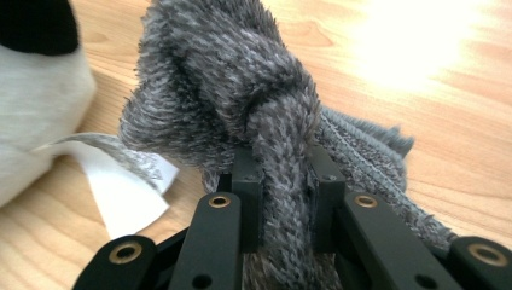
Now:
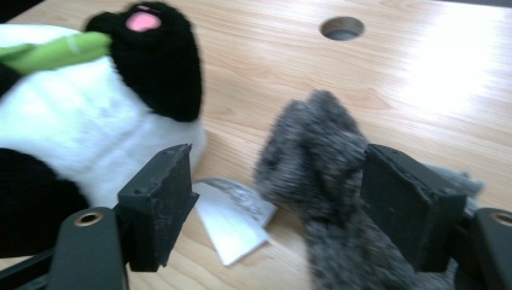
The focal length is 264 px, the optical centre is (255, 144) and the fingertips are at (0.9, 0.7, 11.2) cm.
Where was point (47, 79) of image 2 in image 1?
out of view
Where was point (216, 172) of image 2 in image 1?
[115, 128]
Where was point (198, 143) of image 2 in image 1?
[73, 86]
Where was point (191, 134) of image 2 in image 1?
[51, 73]
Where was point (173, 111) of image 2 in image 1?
[4, 35]
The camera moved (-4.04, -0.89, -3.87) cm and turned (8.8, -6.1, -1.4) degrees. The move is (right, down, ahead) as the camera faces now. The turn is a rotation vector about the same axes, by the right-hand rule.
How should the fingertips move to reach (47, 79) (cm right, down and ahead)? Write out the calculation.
Match in image 1: out of view, so can't triangulate
Depth ≈ 14.9 cm
Right of the camera ≈ -11.9 cm
Down from the camera ≈ -3.8 cm
Offset = (right, down, depth) - fingertips = (-11.9, -3.8, 14.9) - (0.9, 0.7, 11.2) = (-12.8, -4.5, 3.7) cm
Between the fingers? no
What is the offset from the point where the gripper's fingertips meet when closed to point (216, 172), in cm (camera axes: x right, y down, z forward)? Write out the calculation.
Match in image 1: (115, 128)
Lens distortion: small
Corrected for the turn = (115, 128) rotated by (-8.8, 6.1, 1.4) degrees = (149, 166)
Parallax in x = 149 - 216 = -67 px
Pixels from centre = 149 - 255 = -106 px
Depth = (focal length * move right - pixels from centre * move ahead) / parallax = (264 * (-4.04) - (-106) * (-3.87)) / (-67) = (-1066.56 - 410.22) / (-67) = -1476.78 / (-67) = 22.0 cm
Right of the camera = (x - centre x) * depth / focal length = (216 - 255) * 22.0 / 264 = -3.2 cm
Down from the camera = (y - centre y) * depth / focal length = (172 - 144) * 22.0 / 264 = 2.3 cm
Offset = (right, down, depth) - fingertips = (-3.2, 2.3, 22.0) - (0.9, 0.7, 11.2) = (-4.1, 1.6, 10.8) cm
Between the fingers? no
